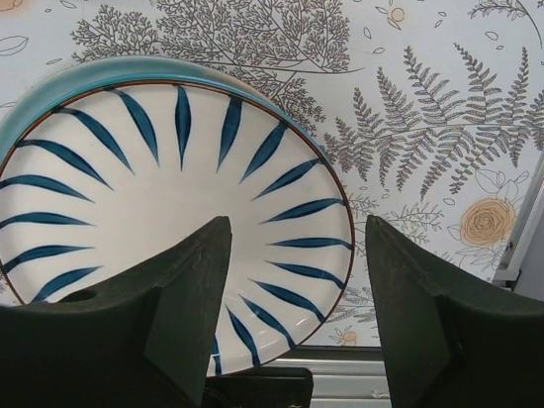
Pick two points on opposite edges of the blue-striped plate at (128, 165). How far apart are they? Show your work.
True size: about 19.6 cm
Edges: (10, 148), (346, 280)
Apparent size = sqrt((346 - 10)^2 + (280 - 148)^2) = 361 px
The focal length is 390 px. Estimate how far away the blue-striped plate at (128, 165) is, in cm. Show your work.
Depth = focal length * true size / apparent size = 390 * 19.6 / 361 = 21.2 cm
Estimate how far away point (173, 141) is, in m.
0.21
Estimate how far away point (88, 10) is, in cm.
20.3
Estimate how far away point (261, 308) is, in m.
0.26
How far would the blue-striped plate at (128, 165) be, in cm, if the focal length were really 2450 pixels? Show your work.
Depth = focal length * true size / apparent size = 2450 * 19.6 / 361 = 133.0 cm
